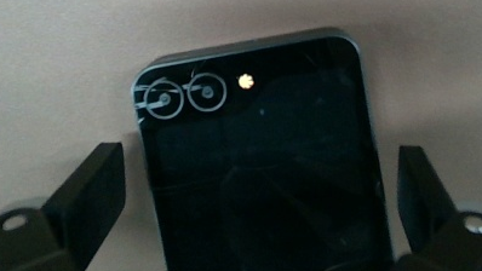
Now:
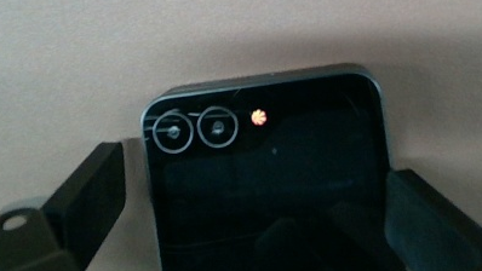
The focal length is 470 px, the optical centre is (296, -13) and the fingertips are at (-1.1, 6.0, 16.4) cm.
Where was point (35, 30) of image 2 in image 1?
out of view
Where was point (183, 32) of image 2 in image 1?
[129, 5]
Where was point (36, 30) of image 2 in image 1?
out of view
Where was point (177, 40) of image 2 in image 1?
[124, 14]
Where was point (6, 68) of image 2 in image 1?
out of view
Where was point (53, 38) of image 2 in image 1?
out of view
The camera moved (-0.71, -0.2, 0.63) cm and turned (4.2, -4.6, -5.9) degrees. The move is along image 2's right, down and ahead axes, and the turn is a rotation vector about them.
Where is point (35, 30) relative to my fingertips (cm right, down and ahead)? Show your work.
Match in image 1: out of view, so can't triangulate
Estimated depth ≈ 15.5 cm
Right of the camera = (x − centre x) × depth / focal length = (35 − 296) × 15.5 / 470 = -8.6 cm
Down from the camera = (y − centre y) × depth / focal length = (30 − (-13)) × 15.5 / 470 = 1.4 cm
Offset = (right, down, depth) − fingertips = (-8.6, 1.4, 15.5) − (-1.1, 6.0, 16.4) = (-7.5, -4.6, -0.9) cm
Between the fingers? no
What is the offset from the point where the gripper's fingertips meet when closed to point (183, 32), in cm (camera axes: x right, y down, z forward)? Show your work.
Match in image 1: (129, 5)
Lens distortion: small
With the camera's turn undone = (129, 5) rotated by (-4.2, 4.6, 5.9) degrees = (167, 24)
Parallax in x = 167 − 183 = -16 px
Pixels from centre = 167 − 296 = -129 px
Depth = (focal length × move right − pixels from centre × move ahead) / parallax = (470 × (-0.71) − (-129) × 0.63) / (-16) = (-333.7 − (-81.27)) / (-16) = -252.43 / (-16) = 15.8 cm
Right of the camera = (x − centre x) × depth / focal length = (183 − 296) × 15.8 / 470 = -3.8 cm
Down from the camera = (y − centre y) × depth / focal length = (32 − (-13)) × 15.8 / 470 = 1.5 cm
Offset = (right, down, depth) − fingertips = (-3.8, 1.5, 15.8) − (-1.1, 6.0, 16.4) = (-2.7, -4.5, -0.6) cm
Between the fingers? no
